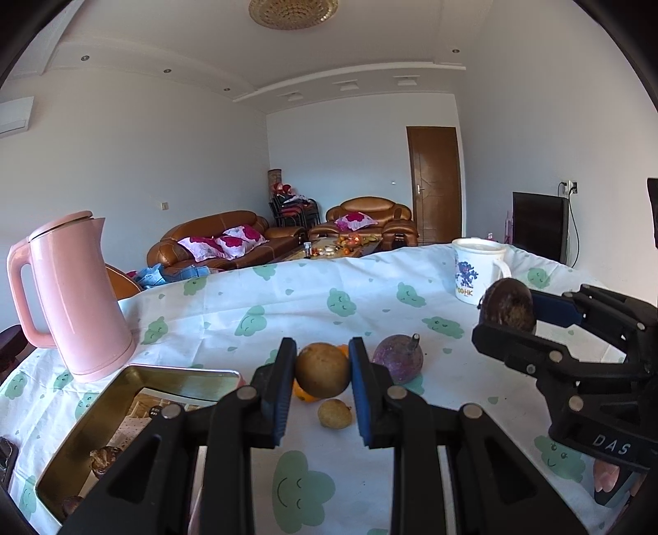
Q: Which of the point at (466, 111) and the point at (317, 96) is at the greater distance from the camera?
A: point at (317, 96)
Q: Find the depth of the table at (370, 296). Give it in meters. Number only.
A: 0.4
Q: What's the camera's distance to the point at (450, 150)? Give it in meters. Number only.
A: 3.5
